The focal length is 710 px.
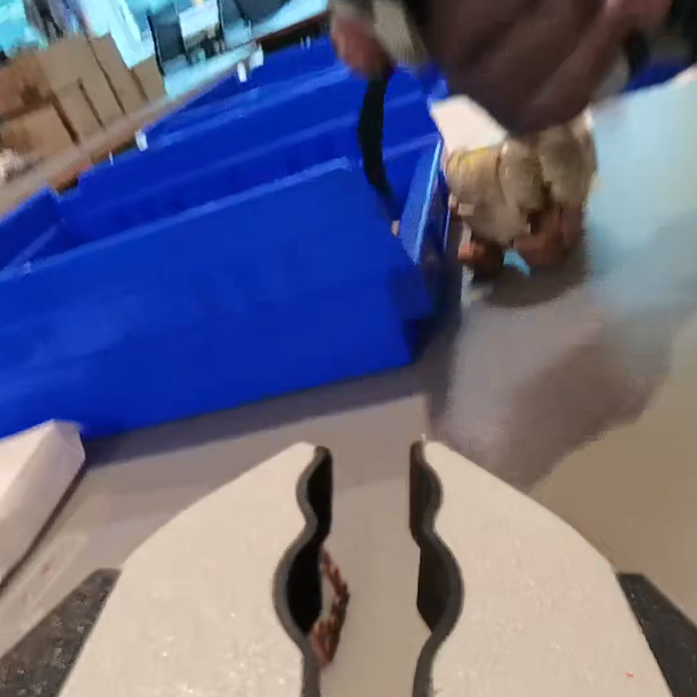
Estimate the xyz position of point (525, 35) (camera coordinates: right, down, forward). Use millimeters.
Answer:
(61, -99, 270)

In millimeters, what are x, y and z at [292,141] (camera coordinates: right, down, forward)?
(-35, -125, 520)

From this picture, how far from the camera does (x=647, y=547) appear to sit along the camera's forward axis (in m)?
0.210

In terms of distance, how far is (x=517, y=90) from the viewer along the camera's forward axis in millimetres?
283

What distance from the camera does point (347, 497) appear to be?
287 millimetres

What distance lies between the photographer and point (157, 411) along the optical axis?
1.326 feet

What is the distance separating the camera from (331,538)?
268mm

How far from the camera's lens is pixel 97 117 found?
9.124ft

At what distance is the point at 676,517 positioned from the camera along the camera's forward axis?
0.712 ft

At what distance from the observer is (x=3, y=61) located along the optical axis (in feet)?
9.162

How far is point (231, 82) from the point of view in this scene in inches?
36.73

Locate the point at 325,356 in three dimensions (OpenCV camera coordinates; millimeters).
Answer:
(-11, 9, 367)
